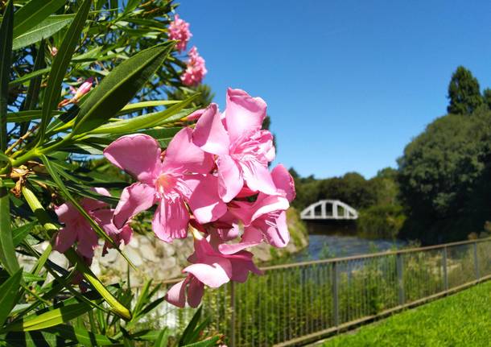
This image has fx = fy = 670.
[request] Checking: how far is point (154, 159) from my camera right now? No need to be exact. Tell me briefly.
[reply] Estimated at 35 cm.
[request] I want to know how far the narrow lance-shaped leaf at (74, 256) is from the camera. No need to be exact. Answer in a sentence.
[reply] It's roughly 35 cm from the lens.
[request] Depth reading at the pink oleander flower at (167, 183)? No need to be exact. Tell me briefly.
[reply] 35 cm from the camera.
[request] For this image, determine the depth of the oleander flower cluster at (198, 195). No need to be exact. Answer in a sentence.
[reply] That's 35 cm.
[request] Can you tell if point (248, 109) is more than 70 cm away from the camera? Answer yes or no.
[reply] No
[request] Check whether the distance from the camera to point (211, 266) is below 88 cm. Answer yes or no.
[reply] Yes
